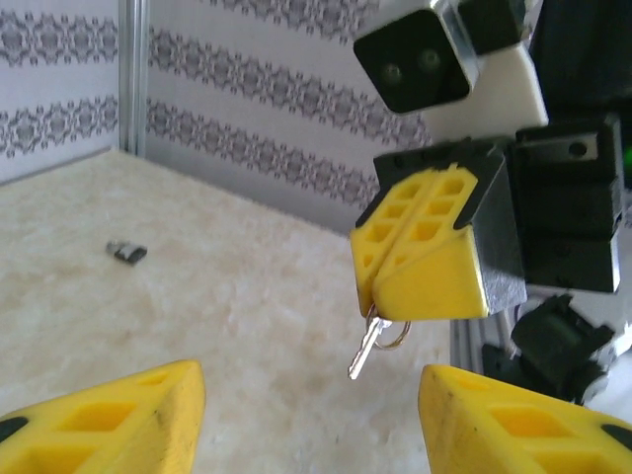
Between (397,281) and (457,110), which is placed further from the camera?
(457,110)

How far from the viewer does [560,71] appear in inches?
7.45

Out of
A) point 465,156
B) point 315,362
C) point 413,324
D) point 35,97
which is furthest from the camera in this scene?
point 35,97

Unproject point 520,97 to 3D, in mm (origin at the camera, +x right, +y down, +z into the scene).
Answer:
(88, -59, 160)

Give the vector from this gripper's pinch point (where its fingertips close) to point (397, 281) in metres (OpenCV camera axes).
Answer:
(0.029, -0.020, 0.036)

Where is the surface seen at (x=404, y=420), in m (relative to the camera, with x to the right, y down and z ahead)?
(0.102, 0.193, 0.413)

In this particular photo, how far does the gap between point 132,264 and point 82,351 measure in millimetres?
149

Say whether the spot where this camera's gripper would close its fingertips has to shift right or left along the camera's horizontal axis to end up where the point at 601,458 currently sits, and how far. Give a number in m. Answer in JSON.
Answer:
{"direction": "right", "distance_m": 0.043}

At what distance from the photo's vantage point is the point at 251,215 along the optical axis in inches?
27.51

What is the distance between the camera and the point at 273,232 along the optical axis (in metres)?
0.67

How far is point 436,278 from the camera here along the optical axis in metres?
0.13

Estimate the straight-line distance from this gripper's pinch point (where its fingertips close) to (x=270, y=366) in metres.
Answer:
0.35

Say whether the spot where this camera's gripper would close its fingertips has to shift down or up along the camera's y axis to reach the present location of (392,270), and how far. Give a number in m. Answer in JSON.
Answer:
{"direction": "up", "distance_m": 0.024}

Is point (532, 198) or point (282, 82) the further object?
point (282, 82)

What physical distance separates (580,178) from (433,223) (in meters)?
0.07

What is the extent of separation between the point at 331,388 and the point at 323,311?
0.12 m

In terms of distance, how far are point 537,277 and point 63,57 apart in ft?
2.43

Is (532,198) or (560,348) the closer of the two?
(532,198)

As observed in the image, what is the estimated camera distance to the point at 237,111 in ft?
2.43

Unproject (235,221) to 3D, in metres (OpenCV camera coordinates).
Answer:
(-0.127, -0.032, 0.668)

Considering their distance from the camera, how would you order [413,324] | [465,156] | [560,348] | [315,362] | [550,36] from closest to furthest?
[465,156] → [550,36] → [560,348] → [315,362] → [413,324]

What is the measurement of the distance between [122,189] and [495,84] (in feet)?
2.12

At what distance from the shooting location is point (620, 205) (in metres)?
0.15

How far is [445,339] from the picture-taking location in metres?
0.54

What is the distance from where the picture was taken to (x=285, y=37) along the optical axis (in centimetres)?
65.7

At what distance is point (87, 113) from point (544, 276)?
0.78m

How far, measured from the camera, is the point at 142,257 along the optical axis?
52.9 cm
